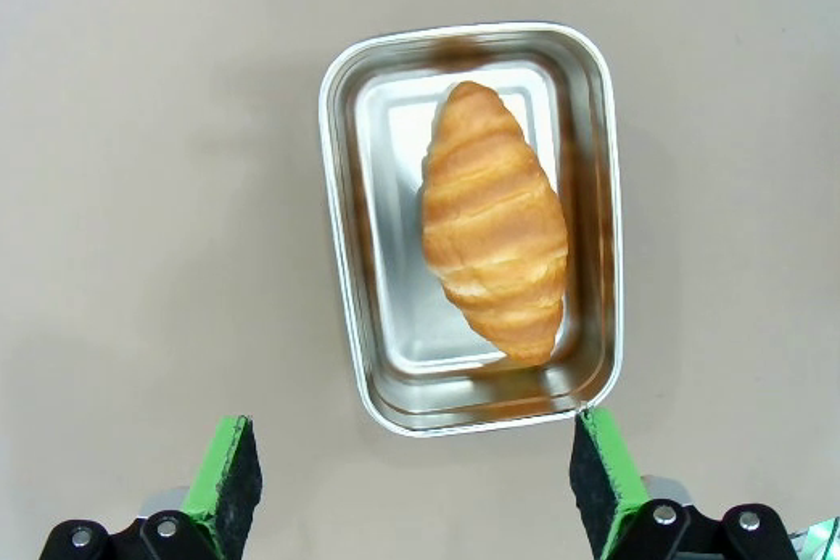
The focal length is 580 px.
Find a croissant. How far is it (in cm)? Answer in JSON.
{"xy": [493, 224], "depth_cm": 25.8}
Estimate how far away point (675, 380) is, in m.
0.33
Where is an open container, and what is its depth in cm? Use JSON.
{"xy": [348, 274], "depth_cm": 26.1}
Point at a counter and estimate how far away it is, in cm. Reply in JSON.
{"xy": [92, 193], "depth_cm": 30.1}
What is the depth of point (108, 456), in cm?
34.4
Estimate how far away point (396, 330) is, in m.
0.32
